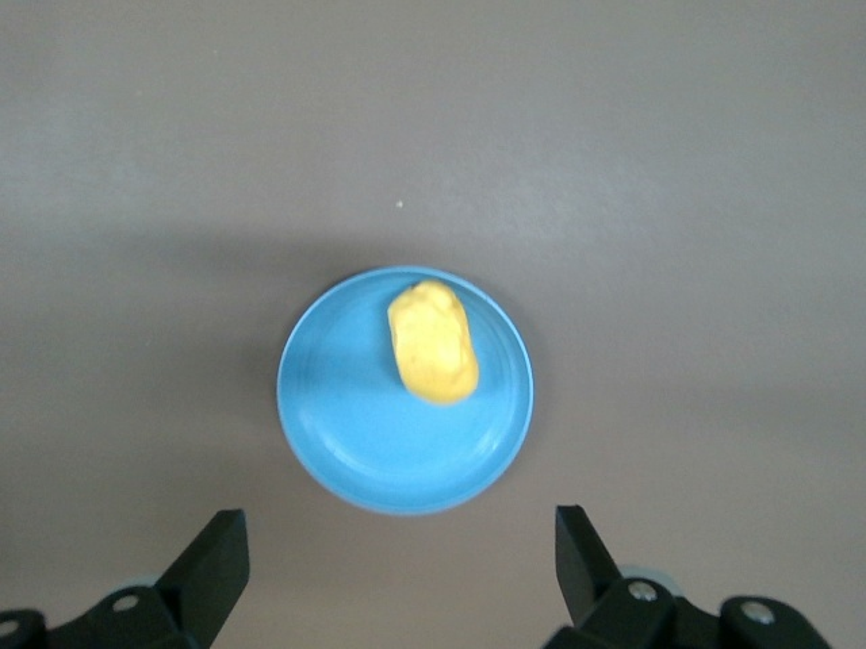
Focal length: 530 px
Tell me the gap between the fingertips and the yellow potato.
=> 0.209m
Would you say the plate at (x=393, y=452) is left or right of the gripper?
=> Left
By how much should the gripper move forward to bring its tips level with the plate?
=> 0.254m
